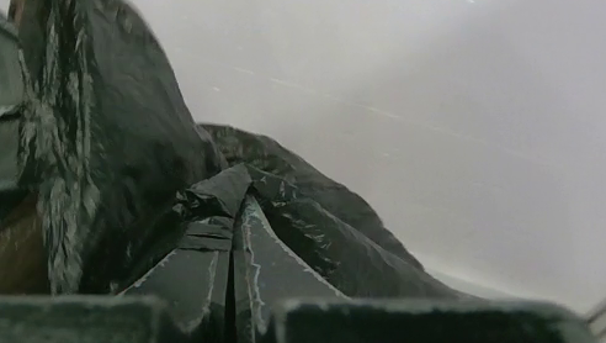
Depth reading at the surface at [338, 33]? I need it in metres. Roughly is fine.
0.57 meters, roughly.
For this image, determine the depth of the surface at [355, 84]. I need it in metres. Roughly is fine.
About 0.61 meters.
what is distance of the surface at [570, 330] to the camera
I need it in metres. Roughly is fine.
It's 0.04 meters away.
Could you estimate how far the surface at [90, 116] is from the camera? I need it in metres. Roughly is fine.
Estimated at 0.15 meters.
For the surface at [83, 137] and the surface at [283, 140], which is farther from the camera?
The surface at [283, 140], by depth.
